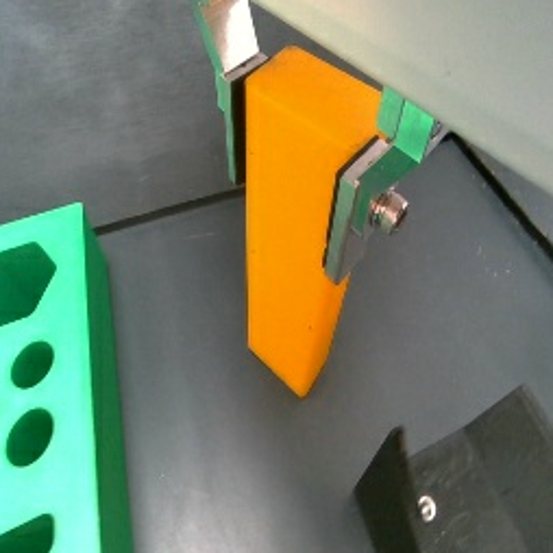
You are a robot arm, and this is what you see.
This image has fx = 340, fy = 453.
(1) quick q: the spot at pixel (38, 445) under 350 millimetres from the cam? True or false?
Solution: true
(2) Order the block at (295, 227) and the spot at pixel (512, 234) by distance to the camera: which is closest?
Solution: The block at (295, 227).
